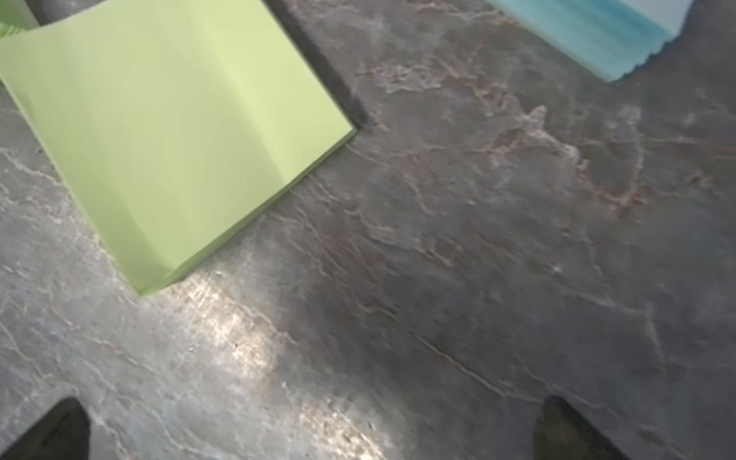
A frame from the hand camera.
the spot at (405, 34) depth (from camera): 16 centimeters
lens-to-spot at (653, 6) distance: 13 centimeters
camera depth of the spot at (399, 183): 16 centimeters
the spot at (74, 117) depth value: 13 centimeters
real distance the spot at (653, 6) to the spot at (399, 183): 8 centimeters
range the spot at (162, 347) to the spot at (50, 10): 12 centimeters
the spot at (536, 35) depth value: 15 centimeters
